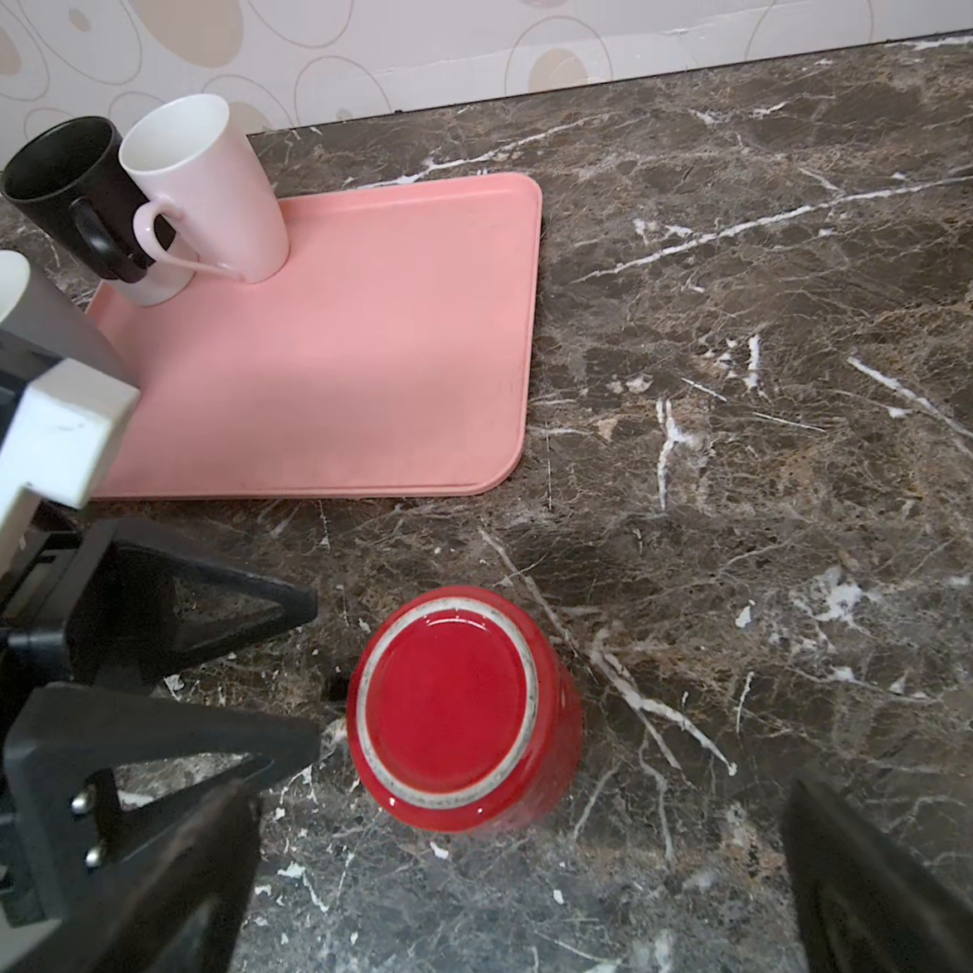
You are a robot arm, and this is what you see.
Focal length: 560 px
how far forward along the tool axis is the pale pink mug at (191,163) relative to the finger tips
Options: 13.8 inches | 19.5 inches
13.8 inches
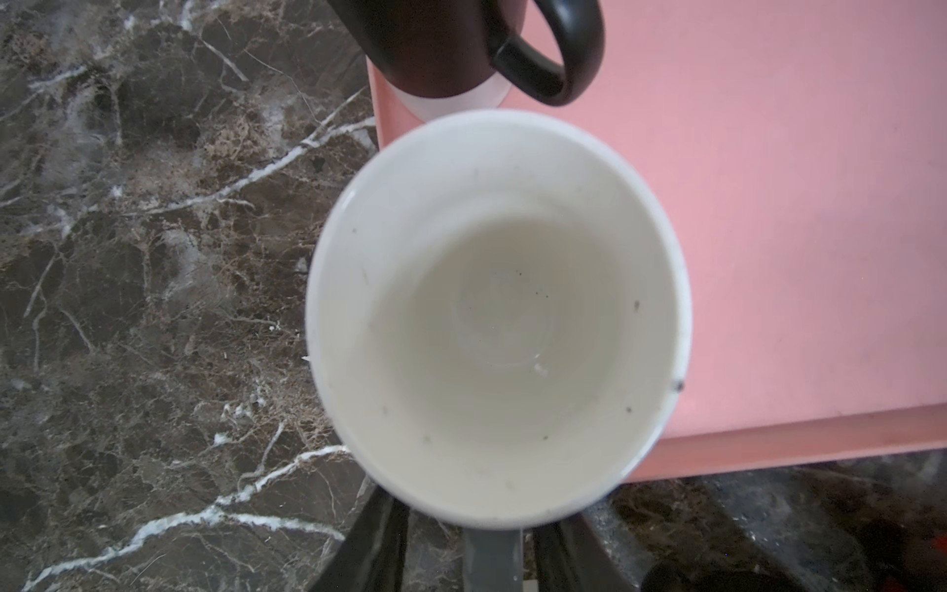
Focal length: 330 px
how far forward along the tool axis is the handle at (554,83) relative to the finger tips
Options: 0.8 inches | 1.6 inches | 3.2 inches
3.2 inches
